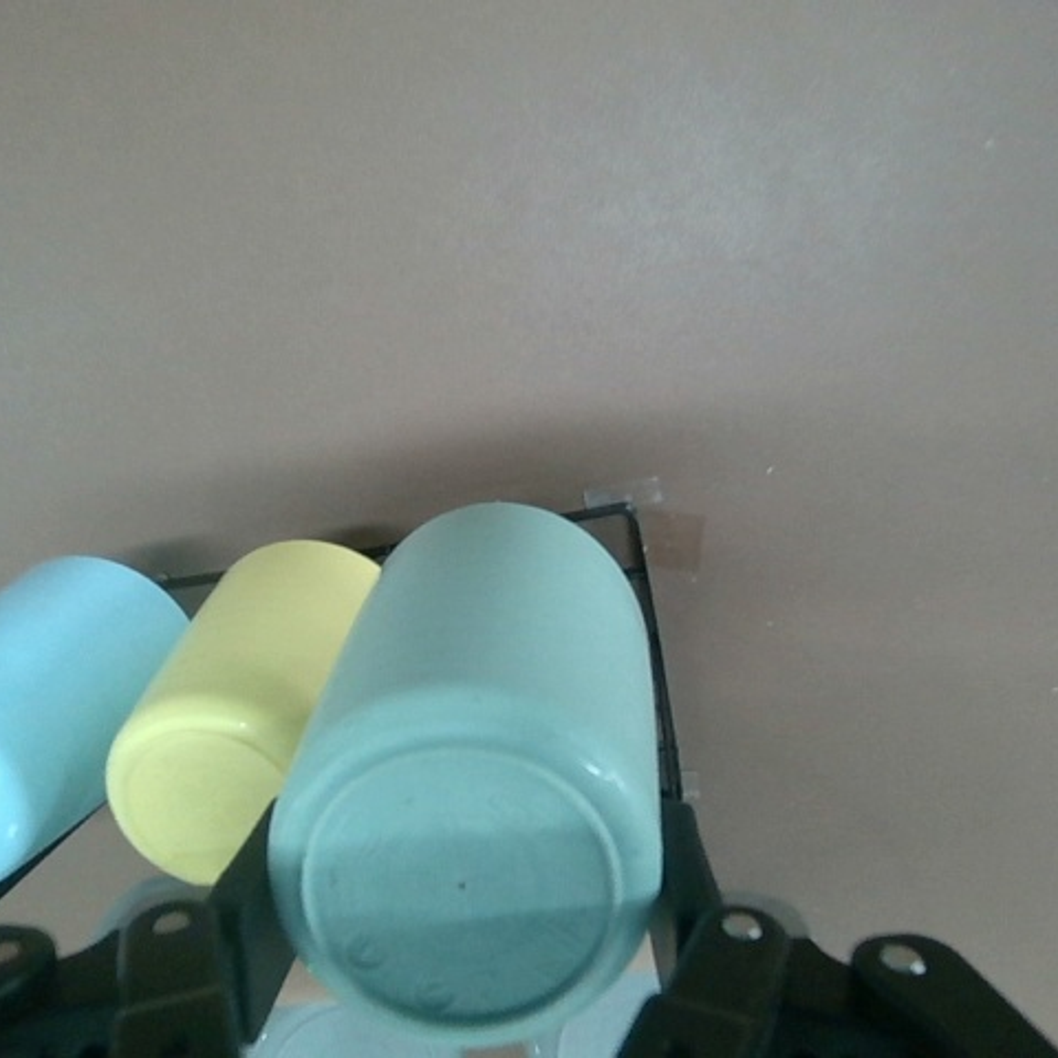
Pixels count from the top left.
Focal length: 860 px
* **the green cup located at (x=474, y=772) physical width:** 5.2 centimetres.
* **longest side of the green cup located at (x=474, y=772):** 8.9 centimetres.
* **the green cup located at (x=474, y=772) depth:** 10.9 centimetres.
